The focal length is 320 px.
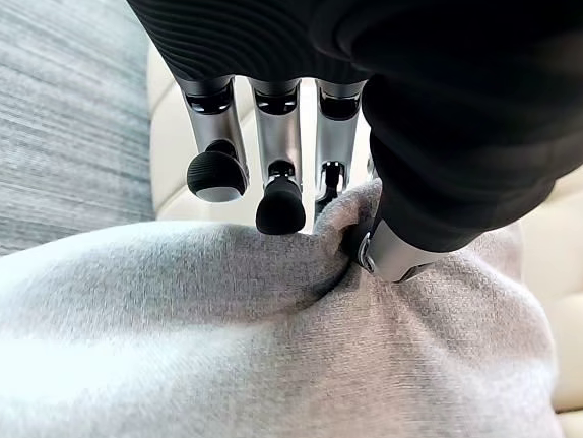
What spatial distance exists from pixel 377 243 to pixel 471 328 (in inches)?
2.01

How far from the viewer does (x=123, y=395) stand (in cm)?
9.1

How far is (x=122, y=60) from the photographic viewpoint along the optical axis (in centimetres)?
69.0

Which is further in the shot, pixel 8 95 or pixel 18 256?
pixel 8 95

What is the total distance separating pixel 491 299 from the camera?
10.4 centimetres

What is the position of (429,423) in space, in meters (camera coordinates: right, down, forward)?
(0.044, 0.065, 0.094)

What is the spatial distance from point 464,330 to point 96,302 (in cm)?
12.1

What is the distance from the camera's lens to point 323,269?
0.105m

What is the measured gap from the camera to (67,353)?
0.314ft

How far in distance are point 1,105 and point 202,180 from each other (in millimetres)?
527

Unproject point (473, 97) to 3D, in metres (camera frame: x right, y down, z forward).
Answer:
(0.024, -0.016, 0.041)

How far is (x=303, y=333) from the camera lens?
0.333 ft

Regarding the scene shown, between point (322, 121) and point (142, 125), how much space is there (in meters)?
0.593

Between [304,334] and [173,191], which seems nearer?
[304,334]

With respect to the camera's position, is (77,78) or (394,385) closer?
(394,385)

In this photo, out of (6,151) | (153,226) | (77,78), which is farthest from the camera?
(77,78)

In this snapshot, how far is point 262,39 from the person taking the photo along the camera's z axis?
7.7 cm

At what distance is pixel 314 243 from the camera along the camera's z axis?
103 mm

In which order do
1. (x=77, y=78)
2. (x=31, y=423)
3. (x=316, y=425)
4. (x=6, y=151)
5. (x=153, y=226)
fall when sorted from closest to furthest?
(x=31, y=423) < (x=316, y=425) < (x=153, y=226) < (x=6, y=151) < (x=77, y=78)

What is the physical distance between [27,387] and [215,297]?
5.0 cm

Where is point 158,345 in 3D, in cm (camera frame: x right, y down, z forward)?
(-4.2, 4.0, 10.0)

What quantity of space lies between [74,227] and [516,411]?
521mm

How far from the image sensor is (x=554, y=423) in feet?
0.298
